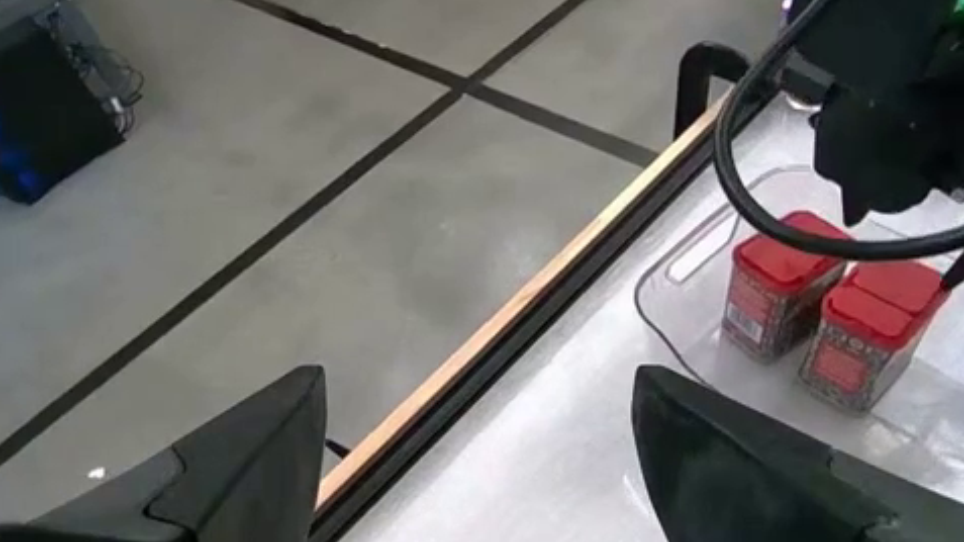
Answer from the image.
As viewed by the camera, the gripper fingers sit, relative to the red box seen at (783, 278), on the left.
Horizontally, the gripper falls on this side of the red boxy spice tin seen at (882, 306) in the photo: left
